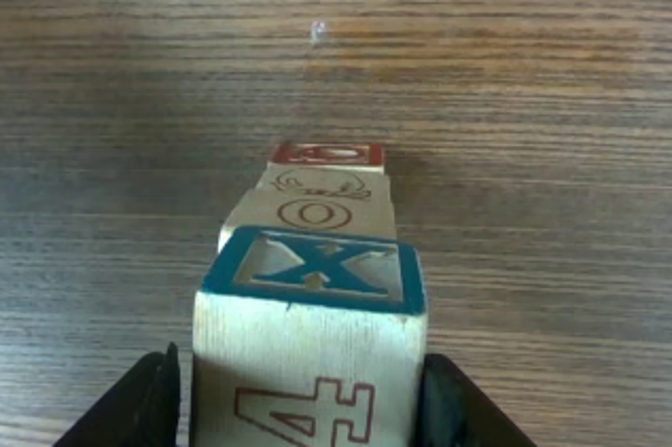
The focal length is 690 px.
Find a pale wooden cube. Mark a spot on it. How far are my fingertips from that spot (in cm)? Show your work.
Where the fingertips would meet: pixel (294, 386), depth: about 9.5 cm
Pale wooden cube: pixel (310, 301), depth: about 8.7 cm
Ahead = object depth - fingertip depth = 8.7 - 9.5 = -0.8 cm
Right of the fingertips: about 0.2 cm
Down from the fingertips: about -1.4 cm
Distance = sqrt(ahead^2 + right^2 + down^2) = sqrt((-0.8)^2 + 0.2^2 + (-1.4)^2) = 1.6 cm
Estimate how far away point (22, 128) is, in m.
0.215
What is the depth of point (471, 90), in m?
0.197
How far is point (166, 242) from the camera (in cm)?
21.6
